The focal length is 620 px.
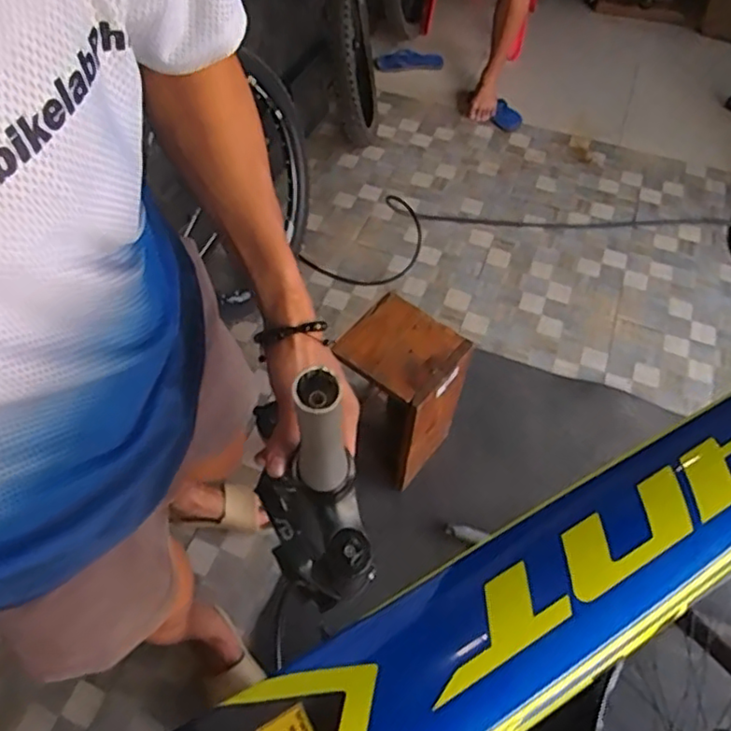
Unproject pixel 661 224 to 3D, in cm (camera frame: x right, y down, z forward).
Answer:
(100.8, -48.5, 212.6)

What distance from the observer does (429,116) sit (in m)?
2.407

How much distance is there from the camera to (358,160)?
2251mm

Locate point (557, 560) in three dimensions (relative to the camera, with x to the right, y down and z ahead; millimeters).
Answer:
(67, 68, 222)

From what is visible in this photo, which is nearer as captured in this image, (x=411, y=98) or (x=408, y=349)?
(x=408, y=349)

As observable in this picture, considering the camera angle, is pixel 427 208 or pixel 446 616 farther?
pixel 427 208

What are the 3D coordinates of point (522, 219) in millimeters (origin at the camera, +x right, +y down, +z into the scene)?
(529, -496, 2088)

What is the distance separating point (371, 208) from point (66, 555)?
5.871 feet

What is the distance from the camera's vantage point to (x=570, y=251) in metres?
2.007

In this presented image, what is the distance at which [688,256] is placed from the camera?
6.630ft

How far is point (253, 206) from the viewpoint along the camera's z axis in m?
0.492

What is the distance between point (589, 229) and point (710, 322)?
1.564 feet

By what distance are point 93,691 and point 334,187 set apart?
166.9 centimetres

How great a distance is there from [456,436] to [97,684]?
0.994 metres

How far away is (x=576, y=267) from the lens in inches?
77.19

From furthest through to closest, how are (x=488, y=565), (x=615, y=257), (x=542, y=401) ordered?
1. (x=615, y=257)
2. (x=542, y=401)
3. (x=488, y=565)

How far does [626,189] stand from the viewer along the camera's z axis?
2208 mm

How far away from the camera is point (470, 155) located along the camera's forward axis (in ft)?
7.375

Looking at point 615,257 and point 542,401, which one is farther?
point 615,257

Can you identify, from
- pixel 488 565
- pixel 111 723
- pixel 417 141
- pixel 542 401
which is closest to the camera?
pixel 488 565

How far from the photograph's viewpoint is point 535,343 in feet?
5.871

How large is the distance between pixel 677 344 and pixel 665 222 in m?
0.548

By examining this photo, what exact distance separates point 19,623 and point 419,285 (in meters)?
1.545
